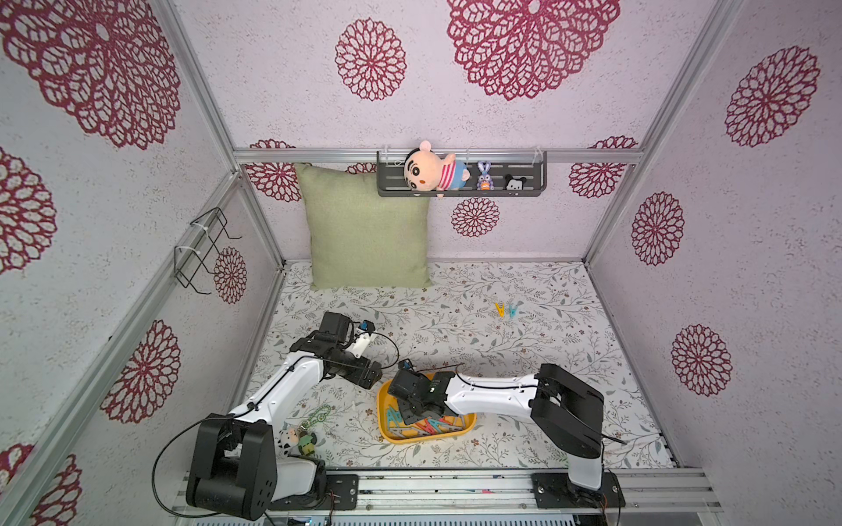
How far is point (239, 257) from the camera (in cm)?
102.4
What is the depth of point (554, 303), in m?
1.116
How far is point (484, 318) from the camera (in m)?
1.077
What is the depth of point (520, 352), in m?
0.994
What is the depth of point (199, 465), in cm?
42.2
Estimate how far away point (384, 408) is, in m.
0.879
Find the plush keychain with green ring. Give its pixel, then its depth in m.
(299, 435), 0.824 m
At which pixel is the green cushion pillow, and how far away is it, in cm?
(390, 232), 100.1 cm
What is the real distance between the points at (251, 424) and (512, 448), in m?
0.634
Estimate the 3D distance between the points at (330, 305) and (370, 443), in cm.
47.6
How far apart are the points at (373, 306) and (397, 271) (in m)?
0.149
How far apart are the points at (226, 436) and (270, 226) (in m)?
0.863
